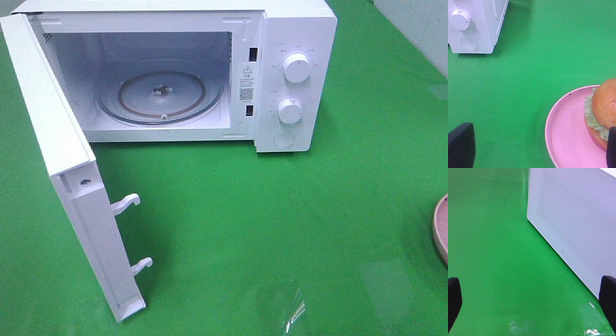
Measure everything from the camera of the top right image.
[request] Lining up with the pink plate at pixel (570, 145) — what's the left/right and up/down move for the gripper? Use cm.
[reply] right: 5 centimeters and down: 16 centimeters
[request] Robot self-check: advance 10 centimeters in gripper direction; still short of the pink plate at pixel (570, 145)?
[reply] yes
